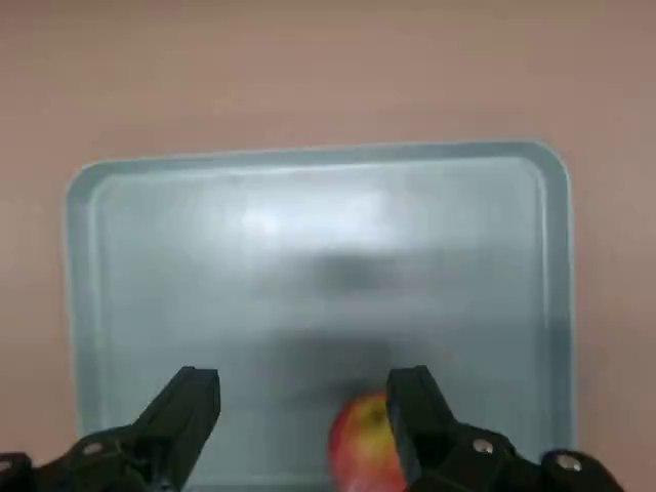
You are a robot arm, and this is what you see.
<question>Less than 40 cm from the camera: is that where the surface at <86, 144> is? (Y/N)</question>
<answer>Y</answer>
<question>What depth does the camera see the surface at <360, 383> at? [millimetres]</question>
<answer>The surface at <360, 383> sits about 286 mm away.</answer>
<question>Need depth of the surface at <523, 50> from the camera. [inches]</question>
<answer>I'd estimate 10.8 in.</answer>
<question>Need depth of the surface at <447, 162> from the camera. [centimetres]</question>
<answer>Roughly 28.0 cm.</answer>
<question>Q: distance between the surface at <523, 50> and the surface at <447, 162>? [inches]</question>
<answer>About 3.7 in, straight-line.</answer>
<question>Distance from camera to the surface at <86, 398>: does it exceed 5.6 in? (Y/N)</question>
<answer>Y</answer>
